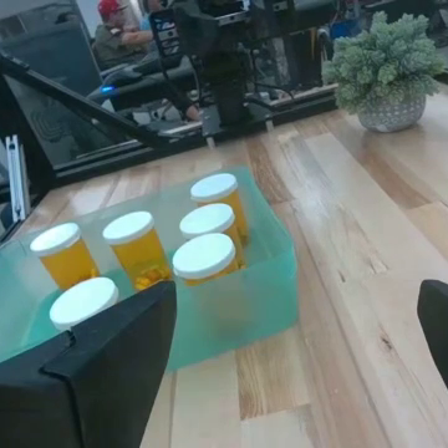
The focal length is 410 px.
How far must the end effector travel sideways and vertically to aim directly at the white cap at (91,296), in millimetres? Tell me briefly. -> Translate 123 mm to the left and 81 mm down.
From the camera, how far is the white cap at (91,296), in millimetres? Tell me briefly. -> Roughly 266 mm.
